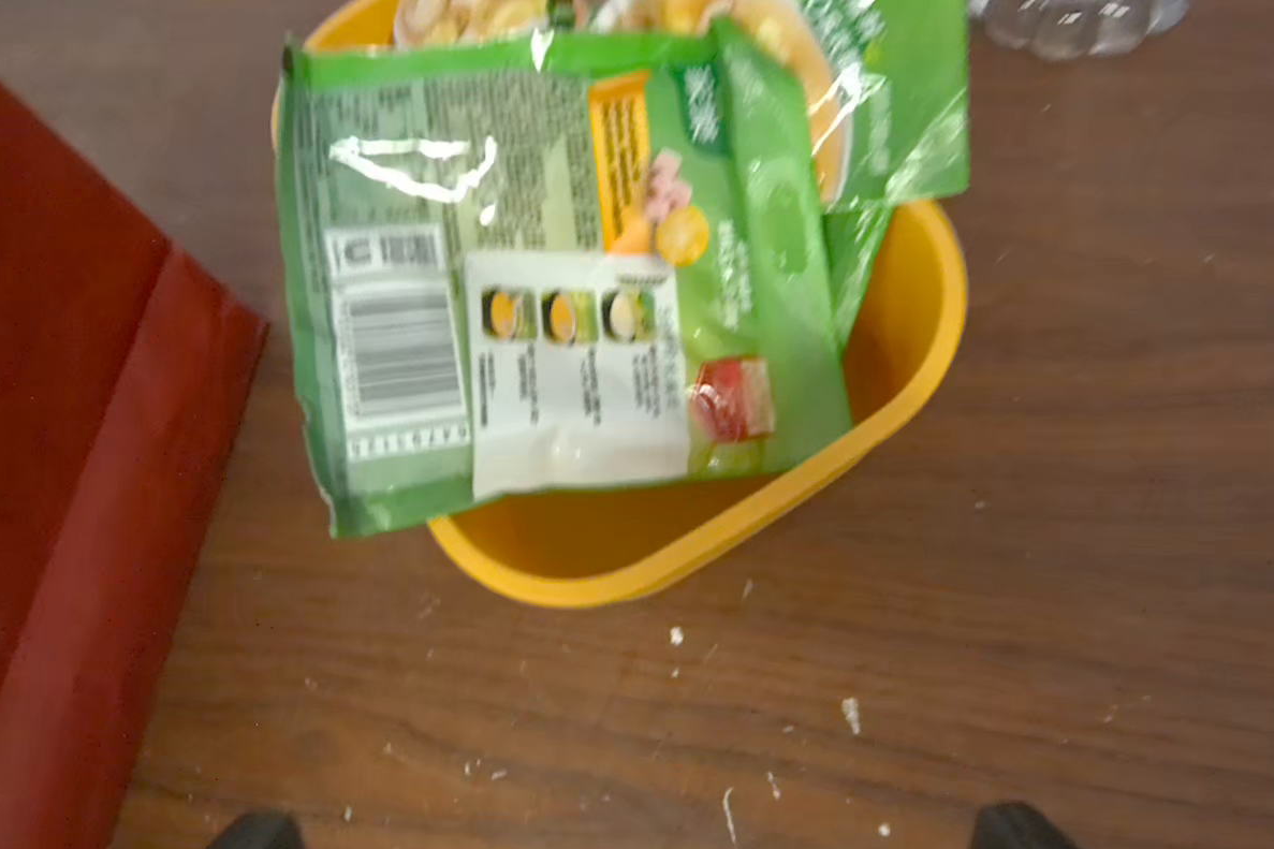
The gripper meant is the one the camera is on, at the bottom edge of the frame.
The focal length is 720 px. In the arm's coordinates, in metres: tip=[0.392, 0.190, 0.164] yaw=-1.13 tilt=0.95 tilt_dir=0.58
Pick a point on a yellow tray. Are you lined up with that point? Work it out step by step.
Yellow tray: pixel (921, 303)
Going straight down, the gripper lands at: (687, 817)
Offset right in the picture ~ 0.080 m
Offset up in the picture ~ 0.128 m
Picture right, in the arm's axes = (cos(yaw), sin(yaw)) = (cos(-1.13), sin(-1.13)) = (0.427, -0.904)
Picture up, in the arm's axes = (-sin(yaw), cos(yaw)) = (0.904, 0.427)
Move = offset right * picture right + offset up * picture up = 0.080 * (0.427, -0.904) + 0.128 * (0.904, 0.427) = (0.150, -0.018) m
Target = tip + move = (0.392, 0.190) + (0.150, -0.018) = (0.542, 0.172) m
Distance to move = sqrt(0.150**2 + (-0.018)**2) = 0.151 m
Lined up (within 0.02 m)? 0.151 >= 0.02, so no
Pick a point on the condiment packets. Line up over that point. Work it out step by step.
Condiment packets: pixel (554, 268)
Going straight down, the gripper lands at: (687, 817)
Offset right in the picture ~ -0.025 m
Offset up in the picture ~ 0.130 m
Picture right, in the arm's axes = (cos(yaw), sin(yaw)) = (cos(-1.13), sin(-1.13)) = (0.427, -0.904)
Picture up, in the arm's axes = (-sin(yaw), cos(yaw)) = (0.904, 0.427)
Move = offset right * picture right + offset up * picture up = -0.025 * (0.427, -0.904) + 0.130 * (0.904, 0.427) = (0.107, 0.078) m
Target = tip + move = (0.392, 0.190) + (0.107, 0.078) = (0.499, 0.268) m
Distance to move = sqrt(0.107**2 + 0.078**2) = 0.132 m
Lined up before moving (within 0.02 m)? 0.132 >= 0.02, so no
